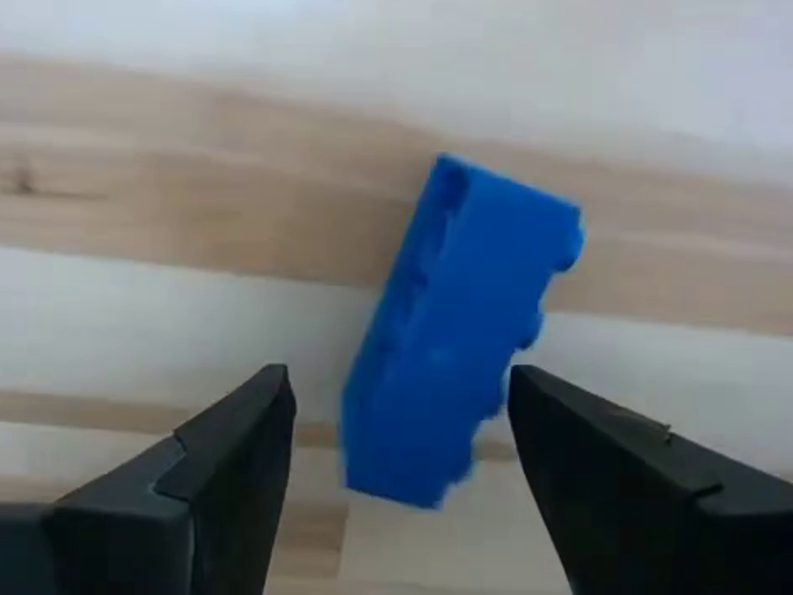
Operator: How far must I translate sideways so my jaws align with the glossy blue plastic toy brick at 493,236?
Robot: Right: 0.013 meters.
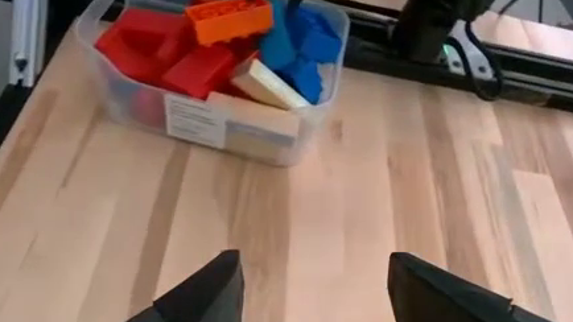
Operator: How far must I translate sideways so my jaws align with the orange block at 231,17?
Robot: Left: 0.052 meters.
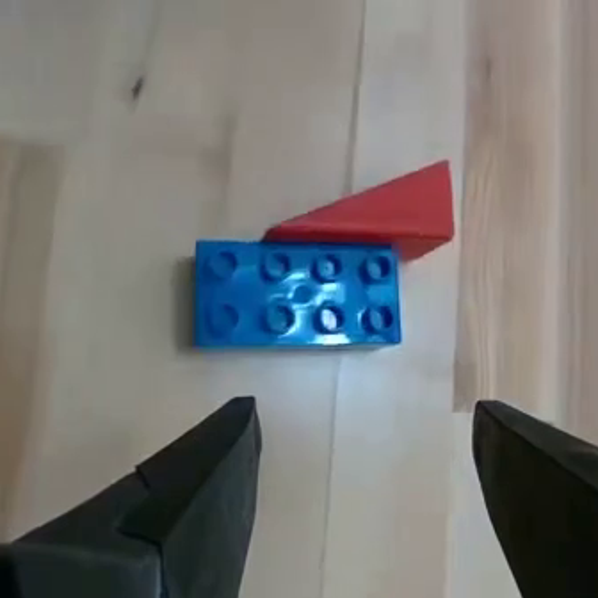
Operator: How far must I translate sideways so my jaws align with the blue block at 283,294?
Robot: Left: 0.022 meters.
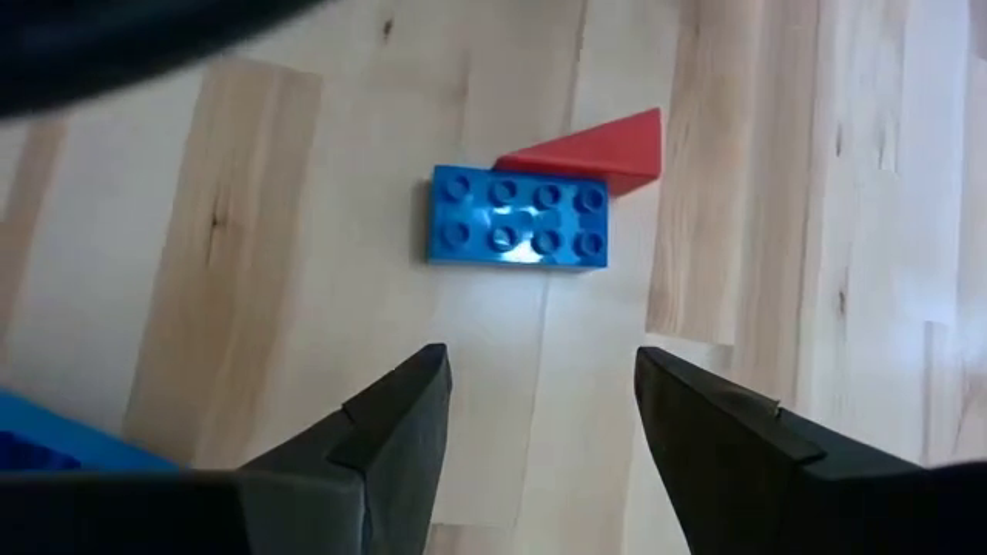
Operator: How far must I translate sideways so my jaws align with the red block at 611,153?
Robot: Right: 0.029 meters.
